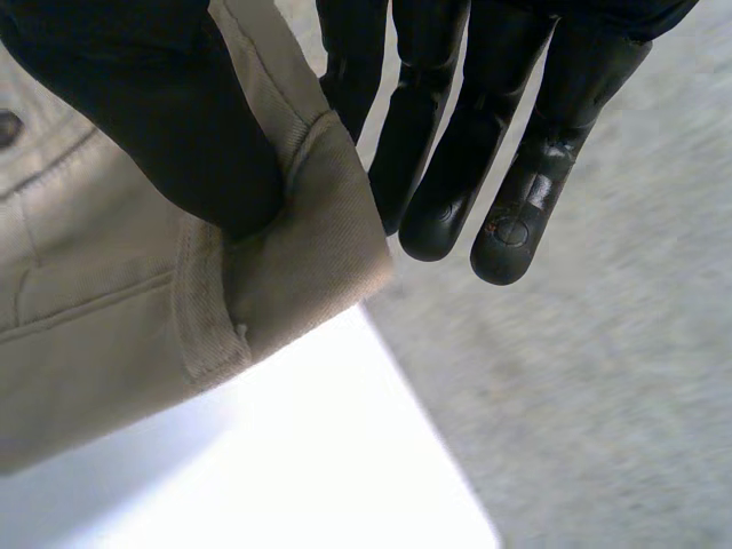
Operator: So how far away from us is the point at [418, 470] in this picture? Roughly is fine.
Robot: Roughly 68 centimetres from the viewpoint.
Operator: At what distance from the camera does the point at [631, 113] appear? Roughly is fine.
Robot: I'd say 57 centimetres.
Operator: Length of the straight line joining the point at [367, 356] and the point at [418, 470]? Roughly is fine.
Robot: I'd say 19 centimetres.
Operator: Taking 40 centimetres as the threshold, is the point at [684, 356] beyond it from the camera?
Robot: yes
